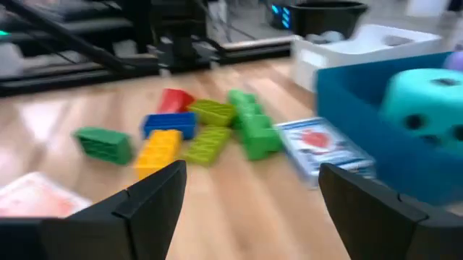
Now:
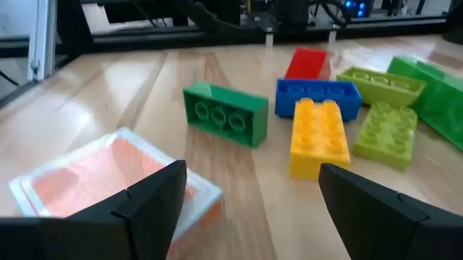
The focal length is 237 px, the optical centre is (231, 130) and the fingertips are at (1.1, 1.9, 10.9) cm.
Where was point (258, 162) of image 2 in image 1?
[123, 175]
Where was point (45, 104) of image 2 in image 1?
out of view
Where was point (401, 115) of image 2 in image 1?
[218, 132]
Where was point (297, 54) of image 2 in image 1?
[164, 93]
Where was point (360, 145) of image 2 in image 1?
[187, 155]
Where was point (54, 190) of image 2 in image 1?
out of view
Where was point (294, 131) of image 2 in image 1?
[142, 153]
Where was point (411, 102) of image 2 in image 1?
[227, 123]
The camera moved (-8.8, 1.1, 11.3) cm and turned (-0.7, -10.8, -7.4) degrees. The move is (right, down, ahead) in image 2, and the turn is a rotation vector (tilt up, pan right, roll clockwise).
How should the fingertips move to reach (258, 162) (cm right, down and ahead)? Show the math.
Same point in image 1: (123, 175)
Lens distortion: small
Without the rotation = (123, 175) rotated by (0.7, 10.8, 7.4) degrees = (169, 159)
Shift in x = 169 - 258 = -89 px
Pixels from centre = 169 - 231 = -62 px
Depth = (focal length * move right - pixels from centre * move ahead) / shift = (237 * (-8.8) - (-62) * 11.3) / (-89) = (-2085.6 - (-700.6)) / (-89) = -1385 / (-89) = 15.6 cm
Right of the camera = (x - centre x) * depth / focal length = (258 - 231) * 15.6 / 237 = 1.8 cm
Down from the camera = (y - centre y) * depth / focal length = (162 - 130) * 15.6 / 237 = 2.1 cm
Offset = (right, down, depth) - fingertips = (1.8, 2.1, 15.6) - (1.1, 1.9, 10.9) = (0.7, 0.2, 4.7) cm
Between the fingers? no
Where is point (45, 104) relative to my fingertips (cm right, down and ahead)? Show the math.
Same point in image 1: out of view, so can't triangulate
Estimated depth ~ 23.7 cm
Right of the camera ~ -18.8 cm
Down from the camera ~ -2.6 cm
Offset = (right, down, depth) - fingertips = (-18.8, -2.6, 23.7) - (1.1, 1.9, 10.9) = (-19.9, -4.5, 12.8) cm
Between the fingers? no
